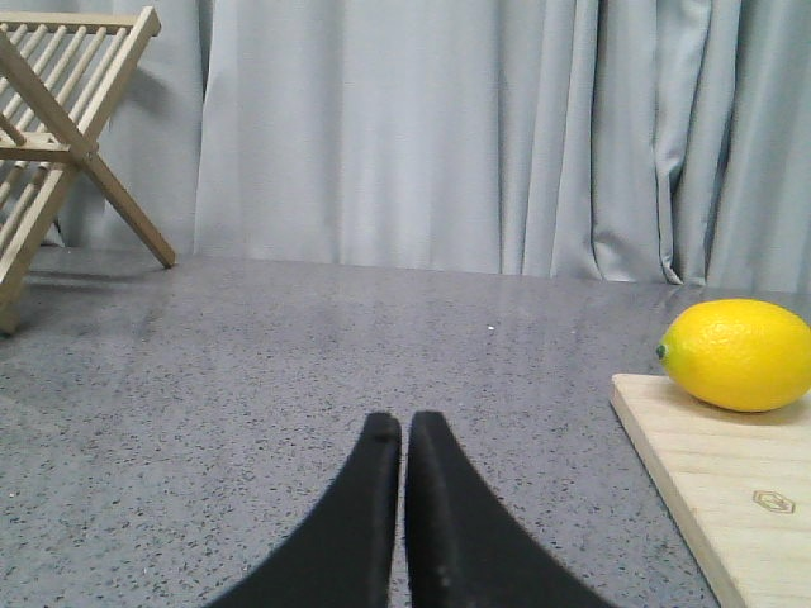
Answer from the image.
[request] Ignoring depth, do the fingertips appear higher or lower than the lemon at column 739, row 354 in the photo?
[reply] Lower.
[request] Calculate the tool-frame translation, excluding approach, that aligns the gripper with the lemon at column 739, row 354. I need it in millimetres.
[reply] 183 mm to the right; 86 mm down.
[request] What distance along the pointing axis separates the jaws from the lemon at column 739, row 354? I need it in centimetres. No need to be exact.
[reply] 21 cm.
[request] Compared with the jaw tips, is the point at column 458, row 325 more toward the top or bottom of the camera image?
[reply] Top.
